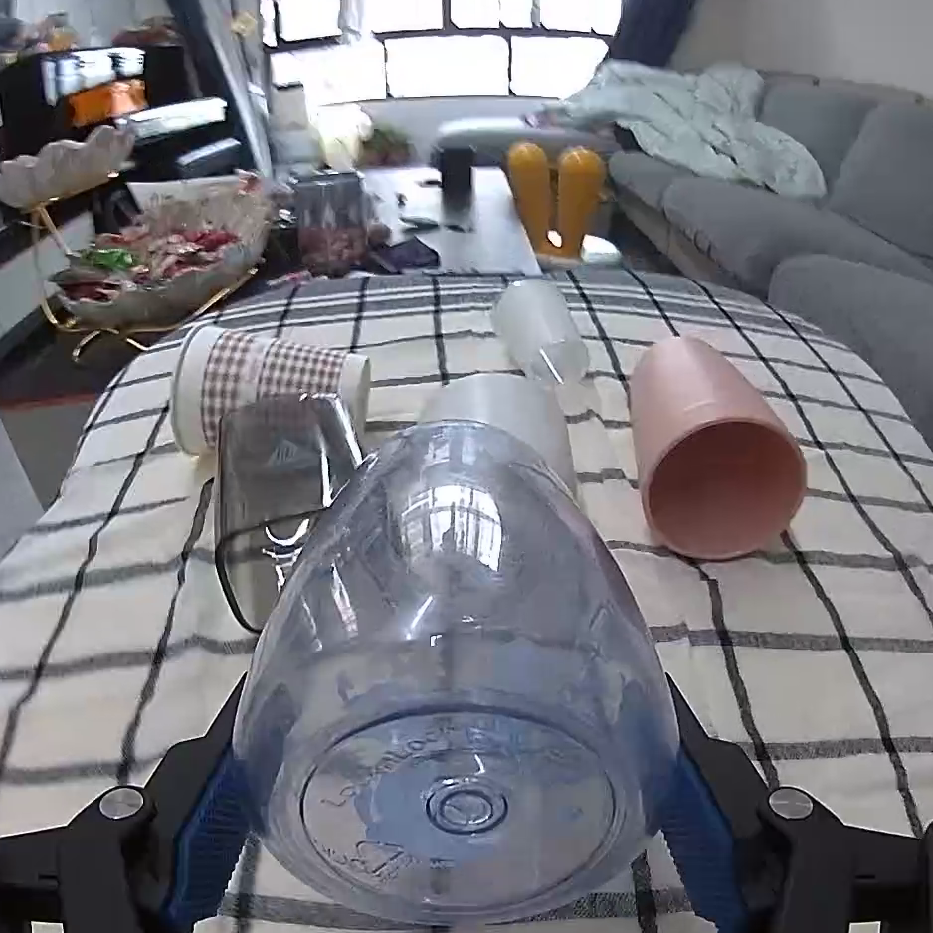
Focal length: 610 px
### Would a gripper entering from the left border of the photo reach the pink cup at <718, 459> sooner than one entering from the right border?
no

### If the wrist rolled 180 degrees so the camera is upside down, would the frosted cup at <536, 328> show up to the left or right of the pink cup at <718, 459>?
right

### If this photo were converted to a disparity image with closer points shown lighter, which would be lighter, the frosted cup at <536, 328> or the white cup at <524, 409>?
the white cup

### If a point cloud filter discards everything beyond a cutoff distance, which of the frosted cup at <536, 328> or the white cup at <524, 409> could survive while the other is cut?
the white cup

